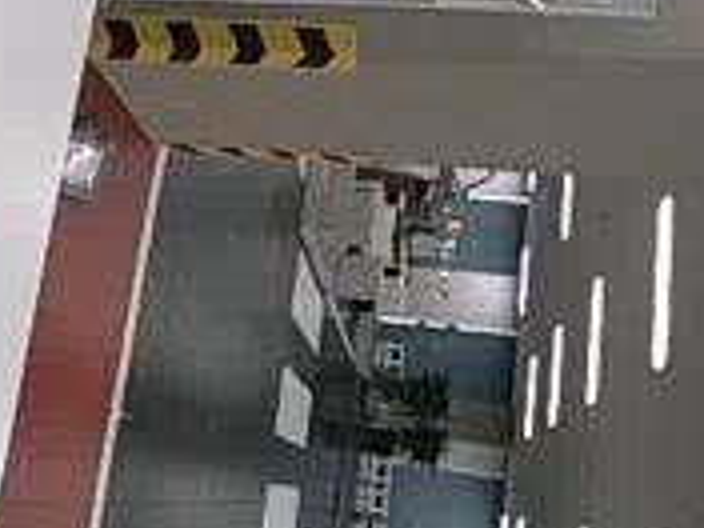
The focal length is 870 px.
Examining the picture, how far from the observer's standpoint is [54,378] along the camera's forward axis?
8.796ft

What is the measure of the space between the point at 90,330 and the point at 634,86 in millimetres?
1869

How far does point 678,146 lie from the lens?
9.174 feet

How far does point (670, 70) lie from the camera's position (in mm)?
2373

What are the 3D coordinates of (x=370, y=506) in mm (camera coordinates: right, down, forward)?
(195, 3194, 11582)

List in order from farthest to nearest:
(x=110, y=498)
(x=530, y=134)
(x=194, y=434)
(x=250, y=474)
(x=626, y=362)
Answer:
(x=626, y=362)
(x=250, y=474)
(x=194, y=434)
(x=110, y=498)
(x=530, y=134)

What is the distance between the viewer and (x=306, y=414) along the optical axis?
27.316 feet

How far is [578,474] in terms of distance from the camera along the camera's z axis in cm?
888.5

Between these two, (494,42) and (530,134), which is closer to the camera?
(494,42)

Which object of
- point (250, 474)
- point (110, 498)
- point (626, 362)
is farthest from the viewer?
point (626, 362)

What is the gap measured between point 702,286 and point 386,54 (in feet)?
13.489

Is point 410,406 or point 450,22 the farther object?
point 410,406

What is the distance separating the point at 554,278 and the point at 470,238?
4.357ft

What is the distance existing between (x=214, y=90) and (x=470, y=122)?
80.4cm

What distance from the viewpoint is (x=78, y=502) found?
2.952 m

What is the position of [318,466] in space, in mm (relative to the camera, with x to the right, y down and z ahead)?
(-392, 2156, 9296)

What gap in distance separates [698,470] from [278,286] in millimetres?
2937

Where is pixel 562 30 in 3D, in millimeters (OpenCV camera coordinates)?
(532, -608, 2357)

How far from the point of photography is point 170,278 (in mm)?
3782

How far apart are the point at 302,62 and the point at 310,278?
209.28 inches

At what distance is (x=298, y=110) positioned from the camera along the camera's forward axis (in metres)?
2.797

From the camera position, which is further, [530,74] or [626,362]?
[626,362]

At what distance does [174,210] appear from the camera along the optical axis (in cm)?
374.1
